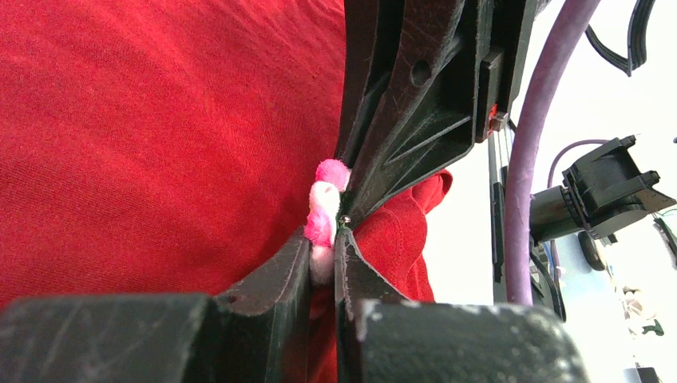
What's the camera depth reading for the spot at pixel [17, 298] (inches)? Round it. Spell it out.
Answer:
Four inches.
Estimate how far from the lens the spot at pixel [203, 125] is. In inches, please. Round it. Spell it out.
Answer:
Six inches.
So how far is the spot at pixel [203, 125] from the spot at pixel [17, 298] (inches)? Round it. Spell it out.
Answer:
Four inches.
